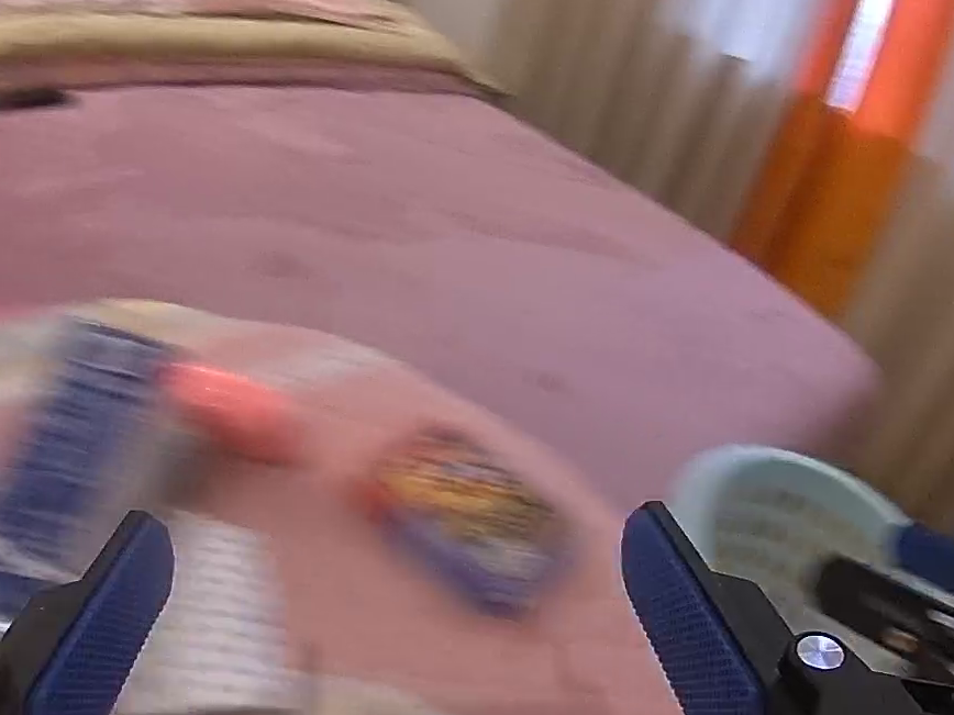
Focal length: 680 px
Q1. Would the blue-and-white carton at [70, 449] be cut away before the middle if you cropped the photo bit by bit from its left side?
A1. yes

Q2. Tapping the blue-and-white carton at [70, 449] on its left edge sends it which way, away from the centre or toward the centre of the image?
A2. toward the centre

